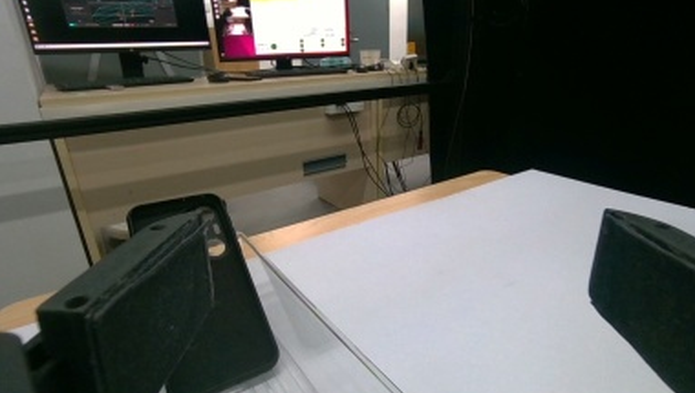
1. I'd like the distance from the camera to the point at (44, 170). I need it in centimetres.
The depth is 118.6 centimeters.
2. I'd like the distance from the camera to the point at (15, 225). I need it in centimetres.
The depth is 118.1 centimeters.
3. I'd like the distance from the camera to the point at (615, 161). I need it in centimetres.
The depth is 120.6 centimeters.
